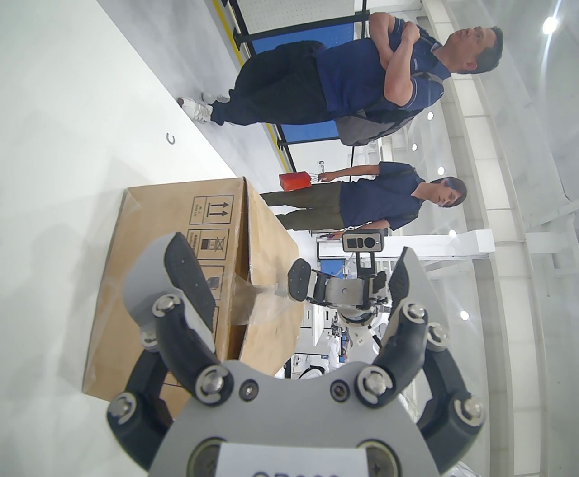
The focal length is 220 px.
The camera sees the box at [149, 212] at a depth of 254 millimetres.
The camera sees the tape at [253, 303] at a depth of 208 millimetres.
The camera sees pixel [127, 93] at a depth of 264 millimetres.
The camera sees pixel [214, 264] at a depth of 221 millimetres.
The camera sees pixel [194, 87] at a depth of 1311 millimetres.
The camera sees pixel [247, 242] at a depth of 241 millimetres.
